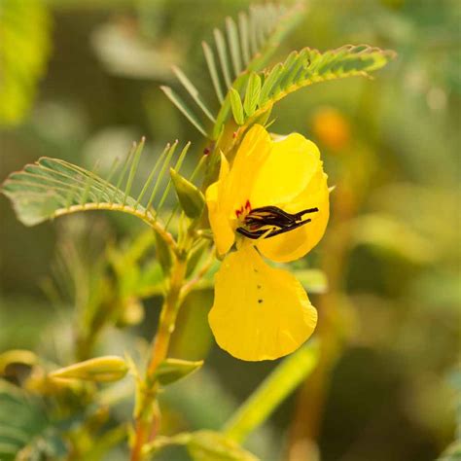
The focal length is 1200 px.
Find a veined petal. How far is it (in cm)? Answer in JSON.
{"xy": [259, 308], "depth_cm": 19.4}
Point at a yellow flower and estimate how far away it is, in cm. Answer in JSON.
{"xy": [272, 230], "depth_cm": 19.9}
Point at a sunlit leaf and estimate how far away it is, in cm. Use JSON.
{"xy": [272, 392], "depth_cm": 24.8}
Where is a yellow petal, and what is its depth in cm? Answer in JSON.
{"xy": [234, 186], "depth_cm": 19.2}
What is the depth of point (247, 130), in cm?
19.4
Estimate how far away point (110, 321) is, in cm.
25.2
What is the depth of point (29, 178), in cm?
18.4
